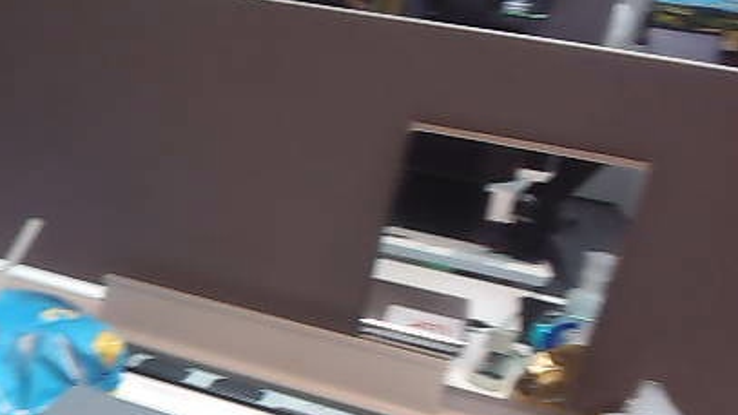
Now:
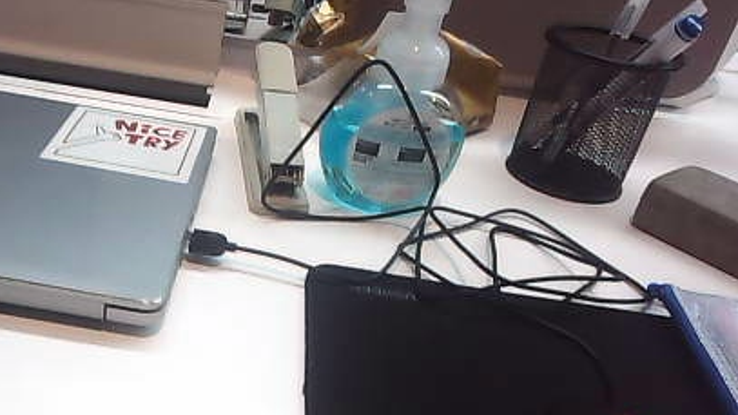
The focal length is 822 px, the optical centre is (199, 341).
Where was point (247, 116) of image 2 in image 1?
out of view
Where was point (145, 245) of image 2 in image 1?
out of view
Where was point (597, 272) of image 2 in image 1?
out of view
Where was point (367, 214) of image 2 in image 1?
out of view
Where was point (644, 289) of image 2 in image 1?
out of view
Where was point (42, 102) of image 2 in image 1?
out of view
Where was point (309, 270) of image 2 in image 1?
out of view
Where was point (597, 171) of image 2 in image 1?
out of view
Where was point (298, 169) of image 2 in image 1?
out of view
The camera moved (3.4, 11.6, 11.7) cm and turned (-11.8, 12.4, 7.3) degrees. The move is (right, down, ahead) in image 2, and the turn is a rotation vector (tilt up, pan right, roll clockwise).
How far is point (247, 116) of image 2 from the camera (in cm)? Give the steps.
Match in image 1: out of view, so can't triangulate
Estimated depth: about 62.3 cm
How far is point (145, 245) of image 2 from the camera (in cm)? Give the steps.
Match in image 1: out of view, so can't triangulate
Estimated depth: about 42.4 cm
